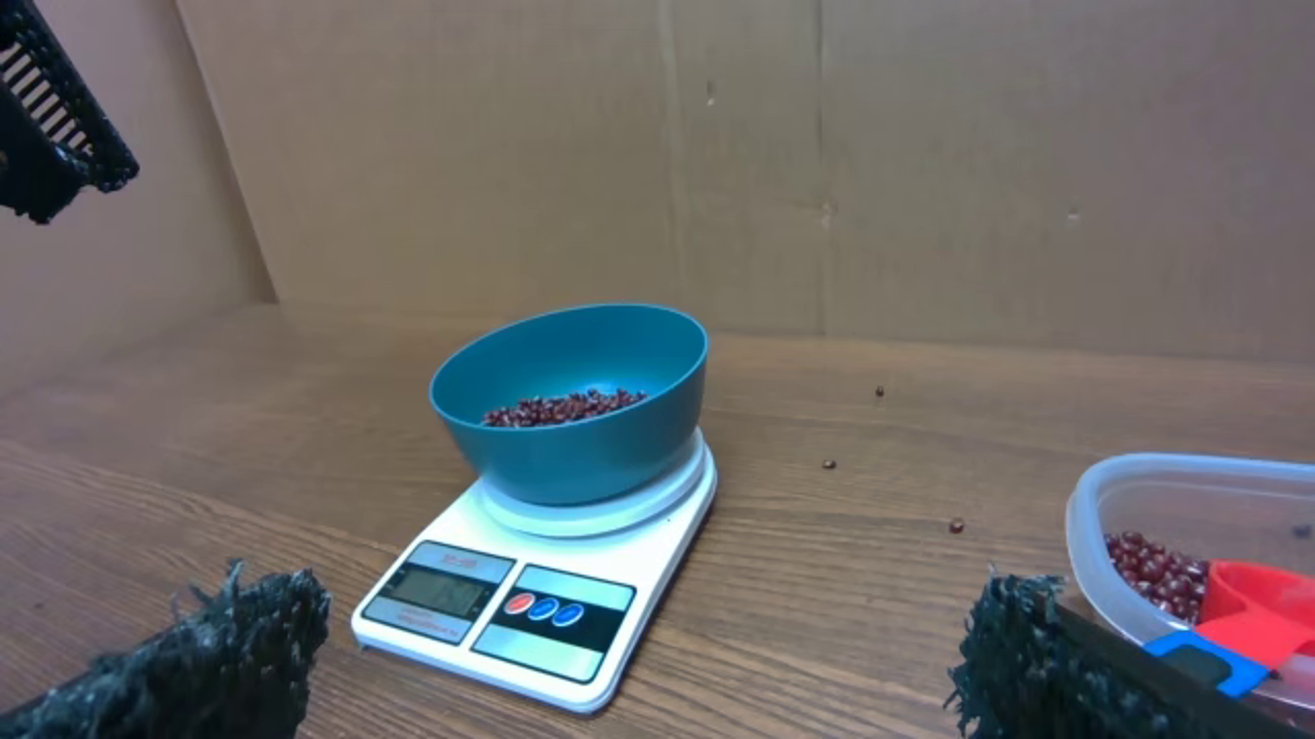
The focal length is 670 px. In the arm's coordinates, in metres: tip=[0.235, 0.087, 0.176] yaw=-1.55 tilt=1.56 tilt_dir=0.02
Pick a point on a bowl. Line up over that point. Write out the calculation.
Bowl: pixel (586, 454)
Going straight down, the gripper lands: below the image
Offset right in the image ~ -0.047 m
Offset up in the image ~ 0.217 m
Image right, in the arm's axes = (cos(yaw), sin(yaw)) = (cos(-1.55), sin(-1.55)) = (0.021, -1.000)
Image up, in the arm's axes = (-sin(yaw), cos(yaw)) = (1.000, 0.021)
Move = offset right * image right + offset up * image up = -0.047 * (0.021, -1.000) + 0.217 * (1.000, 0.021) = (0.216, 0.052) m
Goal = tip + move = (0.235, 0.087) + (0.216, 0.052) = (0.451, 0.139) m
Distance to move = sqrt(0.216**2 + 0.052**2) = 0.222 m
Lined up to begin with (within 0.02 m)? 0.222 >= 0.02, so no
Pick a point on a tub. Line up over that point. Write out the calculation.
Tub: pixel (1180, 516)
Going straight down, the gripper lands: below the image
Offset right in the image ~ 0.214 m
Offset up in the image ~ 0.163 m
Image right, in the arm's axes = (cos(yaw), sin(yaw)) = (cos(-1.55), sin(-1.55)) = (0.021, -1.000)
Image up, in the arm's axes = (-sin(yaw), cos(yaw)) = (1.000, 0.021)
Move = offset right * image right + offset up * image up = 0.214 * (0.021, -1.000) + 0.163 * (1.000, 0.021) = (0.167, -0.211) m
Goal = tip + move = (0.235, 0.087) + (0.167, -0.211) = (0.402, -0.124) m
Distance to move = sqrt(0.167**2 + (-0.211)**2) = 0.269 m
Lined up to begin with (within 0.02 m)? 0.269 >= 0.02, so no
